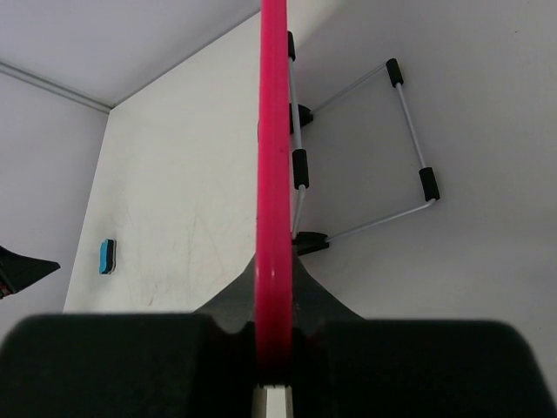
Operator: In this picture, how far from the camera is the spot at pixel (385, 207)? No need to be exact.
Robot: 29 cm.
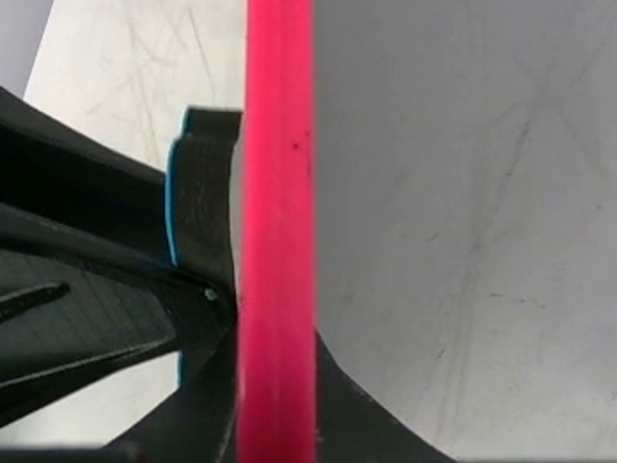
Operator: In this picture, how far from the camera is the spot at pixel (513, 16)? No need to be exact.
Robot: 27 cm.
